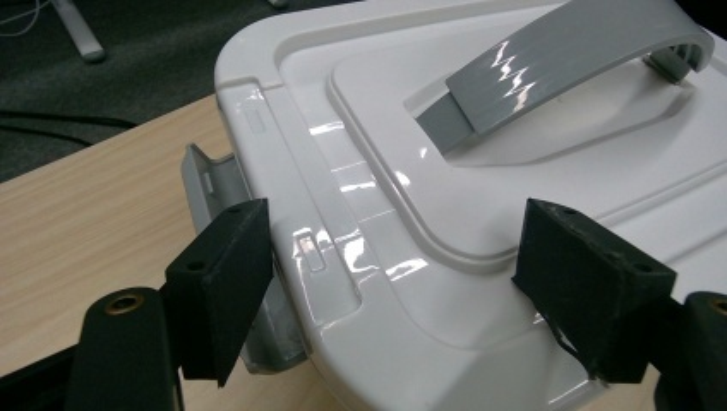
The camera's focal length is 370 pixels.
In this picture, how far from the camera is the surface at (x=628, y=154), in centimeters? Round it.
Somewhere near 13 cm.
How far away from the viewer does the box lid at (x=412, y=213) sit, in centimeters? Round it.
Around 10 cm.
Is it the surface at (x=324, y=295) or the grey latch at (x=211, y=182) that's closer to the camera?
The surface at (x=324, y=295) sits closer.
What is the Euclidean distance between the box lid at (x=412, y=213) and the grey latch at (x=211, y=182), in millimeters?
It's about 72 mm.
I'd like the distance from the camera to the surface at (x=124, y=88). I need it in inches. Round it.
Depth: 49 in.
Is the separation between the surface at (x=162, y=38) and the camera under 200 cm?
Yep.
